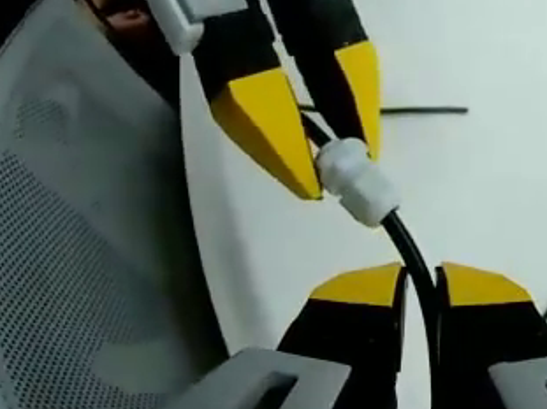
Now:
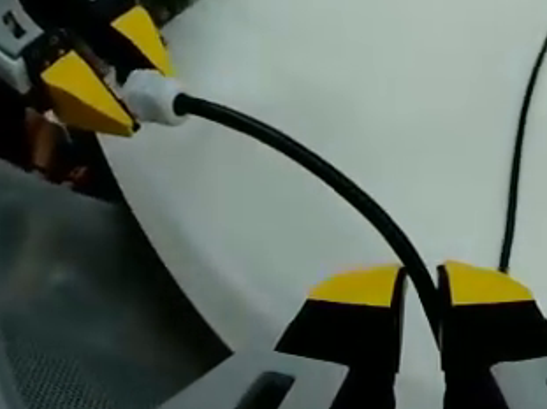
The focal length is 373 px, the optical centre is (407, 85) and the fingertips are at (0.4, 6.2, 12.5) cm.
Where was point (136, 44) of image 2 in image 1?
[354, 99]
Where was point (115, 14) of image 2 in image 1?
[341, 37]
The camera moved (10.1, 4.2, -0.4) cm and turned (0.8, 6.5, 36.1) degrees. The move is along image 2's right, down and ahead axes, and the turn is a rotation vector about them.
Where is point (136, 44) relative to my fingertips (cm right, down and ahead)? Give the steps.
Same point in image 1: (354, 99)
Lens distortion: too large to triangulate
Depth ≈ 13.6 cm
Right of the camera ≈ -12.3 cm
Down from the camera ≈ -1.9 cm
Offset = (right, down, depth) − fingertips = (-12.3, -1.9, 13.6) − (0.4, 6.2, 12.5) = (-12.7, -8.1, 1.1) cm
Would closing now pinch that exact spot? no
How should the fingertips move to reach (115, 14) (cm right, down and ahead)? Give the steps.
Same point in image 1: (341, 37)
Lens distortion: too large to triangulate
Depth ≈ 13.7 cm
Right of the camera ≈ -14.1 cm
Down from the camera ≈ -3.4 cm
Offset = (right, down, depth) − fingertips = (-14.1, -3.4, 13.7) − (0.4, 6.2, 12.5) = (-14.5, -9.6, 1.2) cm
Would closing now pinch that exact spot? no
